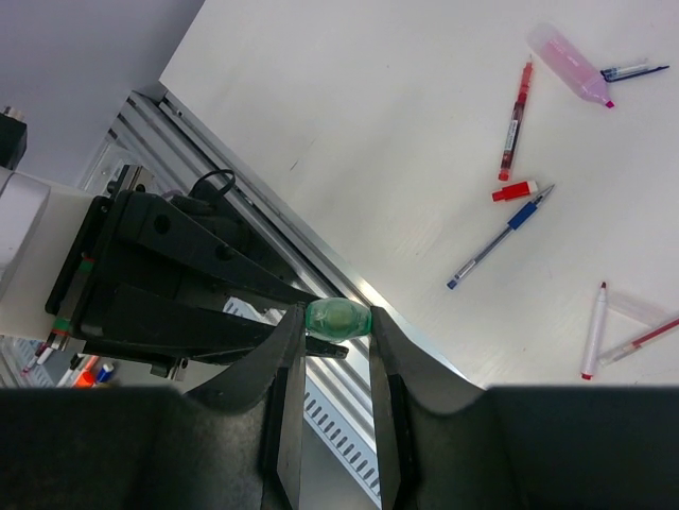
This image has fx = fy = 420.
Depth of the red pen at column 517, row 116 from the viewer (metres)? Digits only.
0.400
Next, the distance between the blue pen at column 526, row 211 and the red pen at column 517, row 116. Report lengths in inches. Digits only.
3.7
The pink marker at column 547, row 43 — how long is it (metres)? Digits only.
0.106
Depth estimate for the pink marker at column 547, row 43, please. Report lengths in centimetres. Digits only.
39.1
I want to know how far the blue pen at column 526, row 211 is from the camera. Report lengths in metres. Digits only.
0.393
